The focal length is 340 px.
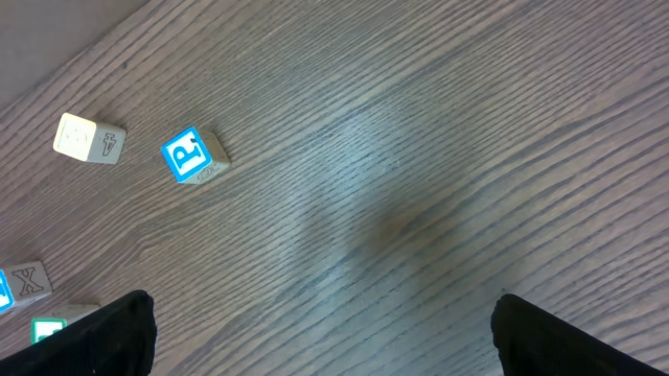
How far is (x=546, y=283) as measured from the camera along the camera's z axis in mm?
226

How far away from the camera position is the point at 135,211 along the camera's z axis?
27.2 cm

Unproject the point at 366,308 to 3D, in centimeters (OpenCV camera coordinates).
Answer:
(2.5, 8.8, 24.4)

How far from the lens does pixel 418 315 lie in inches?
9.38

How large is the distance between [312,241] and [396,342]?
0.093 meters

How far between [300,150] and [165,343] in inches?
7.36

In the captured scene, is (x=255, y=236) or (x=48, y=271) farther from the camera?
(x=48, y=271)

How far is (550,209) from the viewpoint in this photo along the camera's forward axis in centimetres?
22.6

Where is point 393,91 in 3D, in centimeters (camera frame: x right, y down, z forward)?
(4.4, -6.8, 24.2)

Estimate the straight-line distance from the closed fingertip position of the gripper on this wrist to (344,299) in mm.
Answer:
159

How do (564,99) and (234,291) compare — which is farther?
(234,291)

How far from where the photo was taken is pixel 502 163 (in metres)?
0.231

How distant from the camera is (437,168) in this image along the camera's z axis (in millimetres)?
237

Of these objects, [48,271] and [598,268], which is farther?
[48,271]

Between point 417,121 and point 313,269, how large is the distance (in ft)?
0.430

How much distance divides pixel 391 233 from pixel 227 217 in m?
0.124

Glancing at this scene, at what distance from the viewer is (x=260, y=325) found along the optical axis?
25.6cm

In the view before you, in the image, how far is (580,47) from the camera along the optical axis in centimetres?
22.4

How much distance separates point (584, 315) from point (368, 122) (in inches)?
7.66

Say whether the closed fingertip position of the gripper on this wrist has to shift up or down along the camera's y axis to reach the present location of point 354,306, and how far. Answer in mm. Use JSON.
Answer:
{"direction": "down", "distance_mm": 52}

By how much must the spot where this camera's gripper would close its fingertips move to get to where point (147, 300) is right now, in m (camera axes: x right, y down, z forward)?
(-0.050, -0.004, -0.003)

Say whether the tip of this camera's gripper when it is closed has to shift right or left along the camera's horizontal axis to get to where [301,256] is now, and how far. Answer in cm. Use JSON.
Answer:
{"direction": "left", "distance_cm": 2.2}

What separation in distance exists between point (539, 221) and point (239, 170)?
21.6cm

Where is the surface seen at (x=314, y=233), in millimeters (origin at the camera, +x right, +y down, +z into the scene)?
(-13, 34, 250)

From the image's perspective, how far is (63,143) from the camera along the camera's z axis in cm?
24.6
